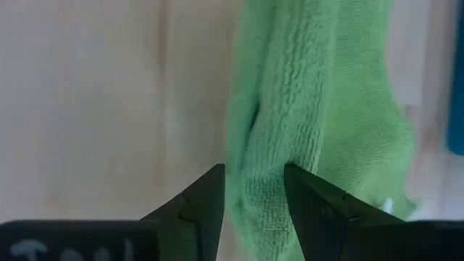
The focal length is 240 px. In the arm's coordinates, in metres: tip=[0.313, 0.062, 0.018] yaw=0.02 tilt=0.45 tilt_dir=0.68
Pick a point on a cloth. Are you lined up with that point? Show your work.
Cloth: pixel (291, 138)
Spot straight below the gripper: (256, 171)
Error right in the picture ~ 0.011 m
Error up in the picture ~ 0.017 m
Picture right, in the arm's axes = (cos(yaw), sin(yaw)) = (cos(0.02), sin(0.02)) = (1.000, 0.020)
Picture up, in the arm's axes = (-sin(yaw), cos(yaw)) = (-0.020, 1.000)
Move = error right * picture right + error up * picture up = 0.011 * (1.000, 0.020) + 0.017 * (-0.020, 1.000) = (0.011, 0.017) m
Target = tip + move = (0.313, 0.062) + (0.011, 0.017) = (0.324, 0.079) m
Distance to move = sqrt(0.011**2 + 0.017**2) = 0.02025 m
Lined up (within 0.02 m)? 0.02025 >= 0.02, so no
